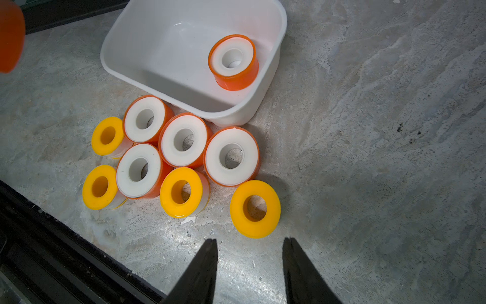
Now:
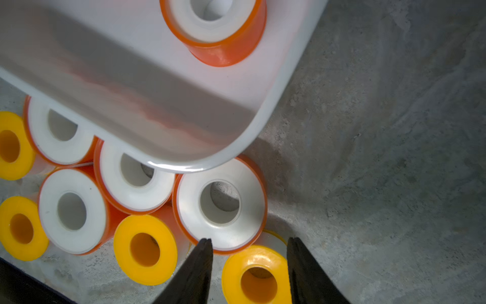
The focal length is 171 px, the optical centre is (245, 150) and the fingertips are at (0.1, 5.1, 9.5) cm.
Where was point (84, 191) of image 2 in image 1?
[149, 156]
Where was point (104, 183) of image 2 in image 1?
[163, 149]
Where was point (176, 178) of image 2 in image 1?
[206, 142]
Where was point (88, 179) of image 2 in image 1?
[153, 148]
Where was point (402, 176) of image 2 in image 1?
[340, 140]
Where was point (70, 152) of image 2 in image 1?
[146, 134]
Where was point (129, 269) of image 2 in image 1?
[168, 205]
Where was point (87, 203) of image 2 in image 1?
[149, 162]
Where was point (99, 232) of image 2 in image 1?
[153, 181]
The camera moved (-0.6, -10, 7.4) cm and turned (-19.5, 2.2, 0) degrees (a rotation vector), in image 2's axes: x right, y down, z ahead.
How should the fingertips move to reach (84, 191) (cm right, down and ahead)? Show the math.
In image 1: (149, 156)
Lens distortion: small
With the camera's turn undone = (149, 156) rotated by (19.5, -2.2, 0) degrees = (135, 96)
Parallax in y = 96 - 191 = -95 px
Pixels from centre = 96 - 150 = -54 px
Depth = (focal length * move down - pixels from centre * move ahead) / parallax = (171 * (-10) - (-54) * 7.4) / (-95) = (-1710 - (-399.6)) / (-95) = -1310.4 / (-95) = 13.8 cm
Right of the camera ≈ -13.0 cm
Down from the camera ≈ 3.1 cm
Offset = (right, down, depth) - fingertips = (-13.0, 3.1, 13.8) - (0.1, 5.1, 9.5) = (-13.1, -2.0, 4.3) cm
Would closing now pinch that exact spot? no
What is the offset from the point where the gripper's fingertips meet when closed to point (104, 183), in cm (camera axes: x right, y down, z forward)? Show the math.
In image 1: (163, 149)
Lens distortion: small
With the camera's turn undone = (163, 149) rotated by (19.5, -2.2, 0) degrees = (149, 88)
Parallax in y = 88 - 183 = -95 px
Pixels from centre = 88 - 150 = -62 px
Depth = (focal length * move down - pixels from centre * move ahead) / parallax = (171 * (-10) - (-62) * 7.4) / (-95) = (-1710 - (-458.8)) / (-95) = -1251.2 / (-95) = 13.2 cm
Right of the camera ≈ -11.0 cm
Down from the camera ≈ 2.4 cm
Offset = (right, down, depth) - fingertips = (-11.0, 2.4, 13.2) - (0.1, 5.1, 9.5) = (-11.1, -2.7, 3.7) cm
Would closing now pinch that exact spot? no
